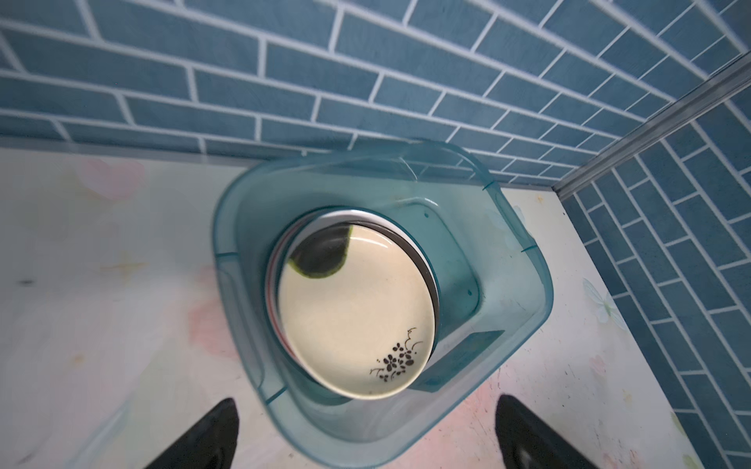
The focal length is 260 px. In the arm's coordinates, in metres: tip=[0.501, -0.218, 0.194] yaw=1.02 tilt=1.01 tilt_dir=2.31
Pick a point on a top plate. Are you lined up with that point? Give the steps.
Top plate: at (354, 312)
Where the gripper would land if lowered vertically: (286, 400)
Offset right in the image ~ 0.050 m
Offset up in the image ~ 0.070 m
Image right, in the arm's axes = (cos(yaw), sin(yaw)) = (cos(1.02), sin(1.02)) = (0.523, 0.852)
Image up, in the arm's axes = (-sin(yaw), cos(yaw)) = (-0.852, 0.523)
Move = offset right * image right + offset up * image up = 0.050 * (0.523, 0.852) + 0.070 * (-0.852, 0.523) = (-0.033, 0.079) m
New position = tip + move = (0.501, -0.218) + (-0.033, 0.079) = (0.468, -0.139) m
Length of the move = sqrt((-0.033)**2 + 0.079**2) = 0.086 m
Lined up (within 0.02 m)? 0.086 >= 0.02, so no
